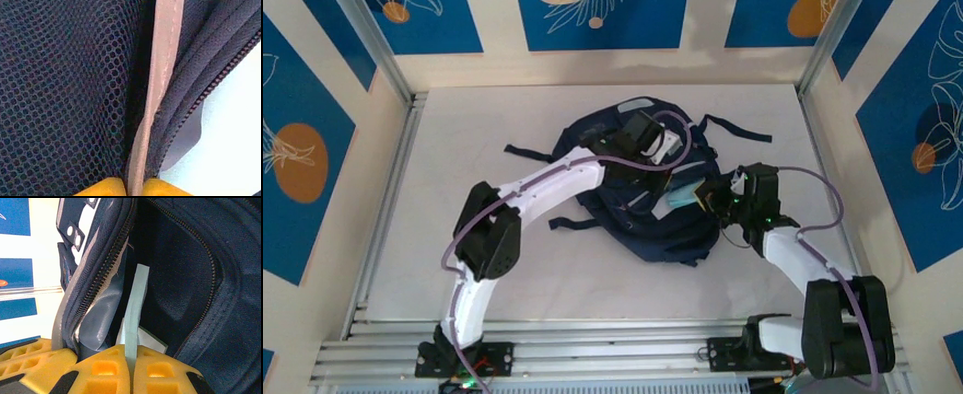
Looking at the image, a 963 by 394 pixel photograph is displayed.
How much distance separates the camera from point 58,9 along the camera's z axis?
4.89 inches

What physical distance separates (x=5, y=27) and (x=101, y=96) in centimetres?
4.2

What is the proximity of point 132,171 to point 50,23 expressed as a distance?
0.206 feet

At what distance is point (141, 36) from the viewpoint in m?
0.118

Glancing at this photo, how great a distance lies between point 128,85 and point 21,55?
38mm

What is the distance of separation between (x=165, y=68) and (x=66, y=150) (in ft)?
0.134

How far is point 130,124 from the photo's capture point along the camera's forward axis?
0.361 ft

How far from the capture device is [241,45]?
9.8 cm

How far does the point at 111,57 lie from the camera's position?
115mm

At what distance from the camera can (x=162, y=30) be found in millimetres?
97

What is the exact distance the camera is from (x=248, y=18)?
3.85 inches

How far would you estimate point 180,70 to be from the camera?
0.095 meters

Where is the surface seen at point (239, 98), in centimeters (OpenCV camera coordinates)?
(3.9, 0.0, 12.8)

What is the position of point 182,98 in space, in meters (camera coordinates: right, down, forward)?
(0.013, 0.000, 0.094)

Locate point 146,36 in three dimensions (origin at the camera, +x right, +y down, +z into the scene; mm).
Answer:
(5, -20, 118)

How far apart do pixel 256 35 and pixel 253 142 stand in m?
0.045

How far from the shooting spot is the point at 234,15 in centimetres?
9.7

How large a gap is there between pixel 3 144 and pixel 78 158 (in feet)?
0.077
